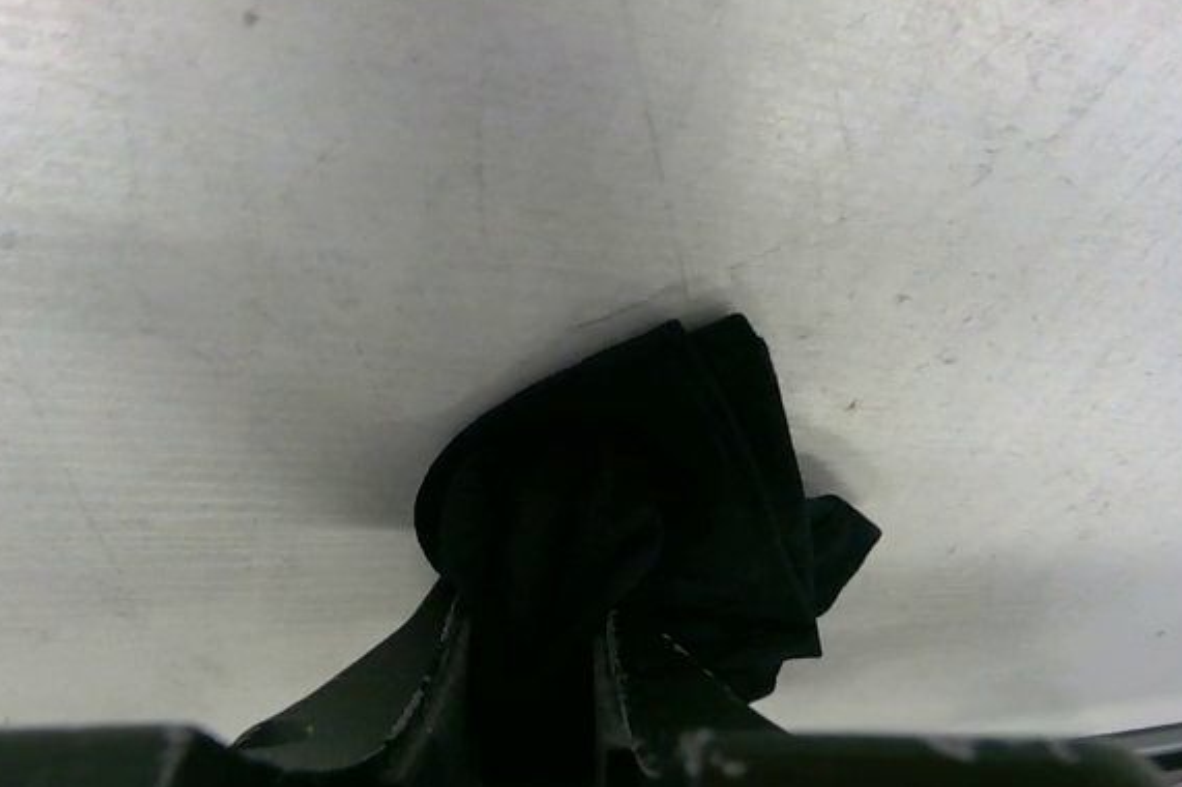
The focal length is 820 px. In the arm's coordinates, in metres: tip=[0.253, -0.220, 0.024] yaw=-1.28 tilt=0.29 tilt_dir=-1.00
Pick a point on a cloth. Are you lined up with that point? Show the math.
Cloth: pixel (634, 483)
Spot straight below the gripper: (533, 518)
Error right in the picture ~ 0.014 m
Error up in the picture ~ 0.020 m
Picture right, in the arm's axes = (cos(yaw), sin(yaw)) = (cos(-1.28), sin(-1.28)) = (0.287, -0.958)
Picture up, in the arm's axes = (-sin(yaw), cos(yaw)) = (0.958, 0.287)
Move = error right * picture right + error up * picture up = 0.014 * (0.287, -0.958) + 0.020 * (0.958, 0.287) = (0.023, -0.008) m
Target = tip + move = (0.253, -0.220) + (0.023, -0.008) = (0.276, -0.228) m
Distance to move = sqrt(0.023**2 + (-0.008)**2) = 0.024 m
Lined up (within 0.02 m)? 0.024 >= 0.02, so no
